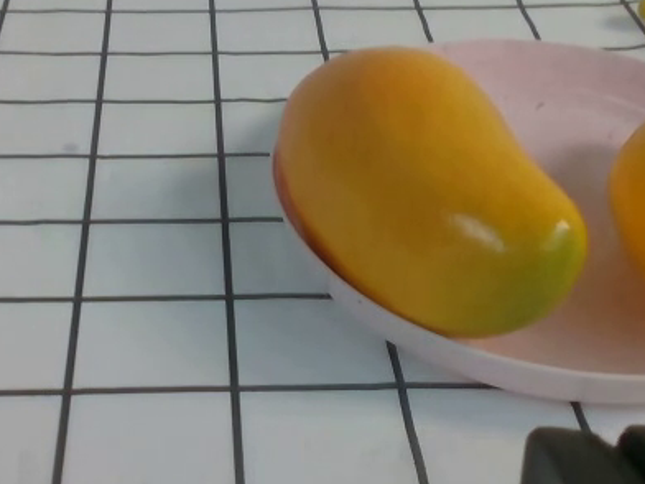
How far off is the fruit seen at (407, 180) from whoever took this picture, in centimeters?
26.8
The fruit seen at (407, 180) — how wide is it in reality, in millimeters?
63
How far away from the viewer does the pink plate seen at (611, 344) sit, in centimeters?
29.7
